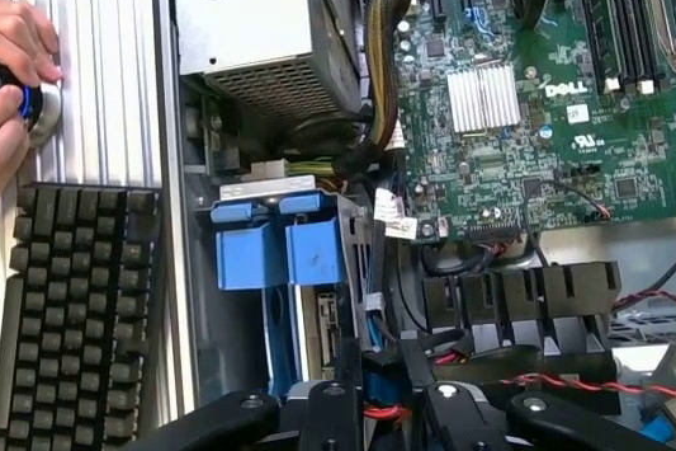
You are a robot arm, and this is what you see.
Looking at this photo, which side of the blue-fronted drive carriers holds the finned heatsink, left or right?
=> Right
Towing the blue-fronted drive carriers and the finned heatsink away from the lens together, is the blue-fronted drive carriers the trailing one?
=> Yes
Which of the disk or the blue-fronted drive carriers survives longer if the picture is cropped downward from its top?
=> The disk
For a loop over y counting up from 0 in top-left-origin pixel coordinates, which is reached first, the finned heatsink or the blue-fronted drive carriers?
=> The finned heatsink
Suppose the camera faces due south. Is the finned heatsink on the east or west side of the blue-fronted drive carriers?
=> West
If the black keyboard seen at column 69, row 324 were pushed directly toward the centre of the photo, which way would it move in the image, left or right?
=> Right
